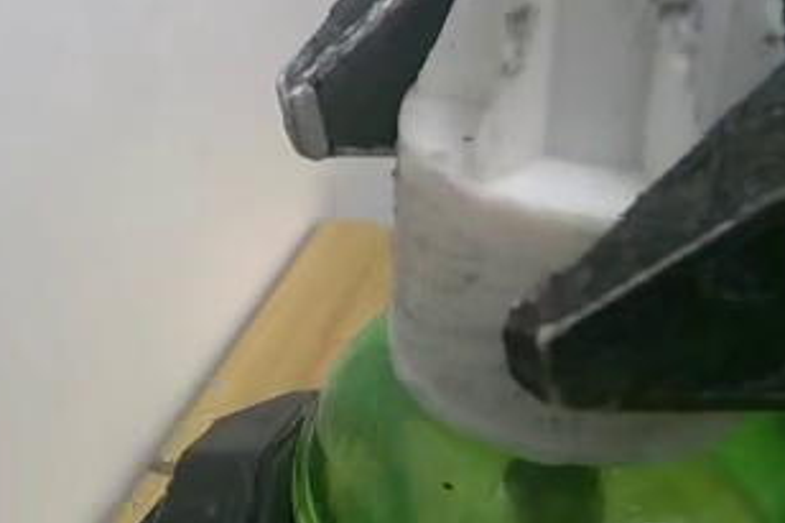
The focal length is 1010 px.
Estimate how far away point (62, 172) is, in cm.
33.3
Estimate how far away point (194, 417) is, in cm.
43.6
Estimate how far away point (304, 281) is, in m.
0.526
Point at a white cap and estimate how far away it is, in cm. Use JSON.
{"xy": [615, 21], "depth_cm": 5.3}
